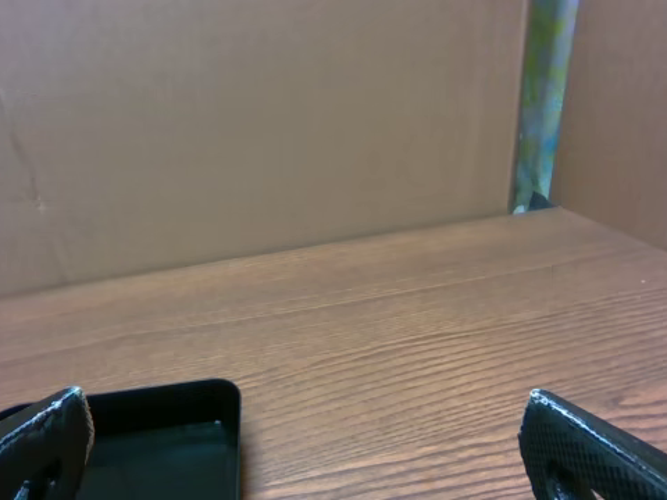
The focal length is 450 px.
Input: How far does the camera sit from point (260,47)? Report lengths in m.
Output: 0.524 metres
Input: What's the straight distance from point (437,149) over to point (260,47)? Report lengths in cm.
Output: 28.0 centimetres
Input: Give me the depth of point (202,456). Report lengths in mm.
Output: 313 millimetres
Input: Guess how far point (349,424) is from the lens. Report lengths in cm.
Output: 33.8 centimetres
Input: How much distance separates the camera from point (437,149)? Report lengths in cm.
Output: 64.8 centimetres
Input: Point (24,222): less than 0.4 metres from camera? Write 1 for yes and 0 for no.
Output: 0
